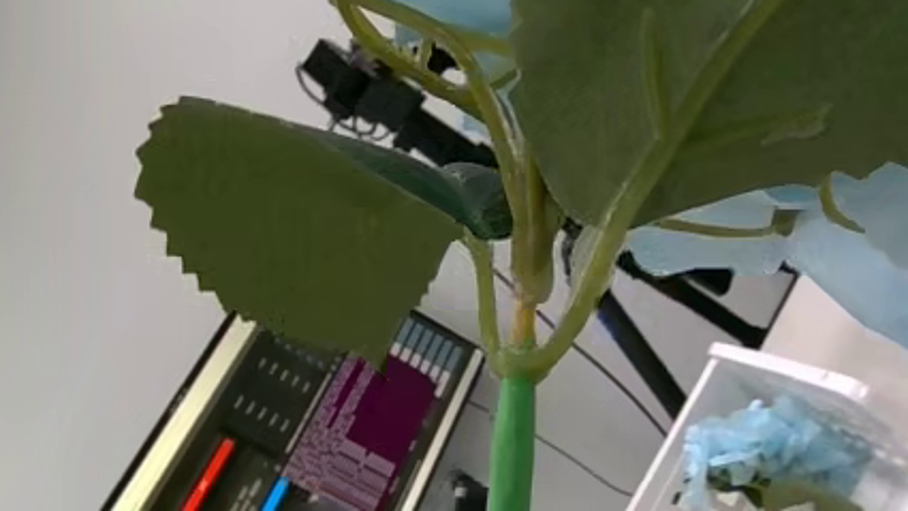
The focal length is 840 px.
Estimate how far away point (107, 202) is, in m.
2.146
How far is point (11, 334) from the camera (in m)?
2.108
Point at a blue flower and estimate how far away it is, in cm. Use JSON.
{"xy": [787, 437], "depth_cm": 71.9}
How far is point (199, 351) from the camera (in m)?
2.171
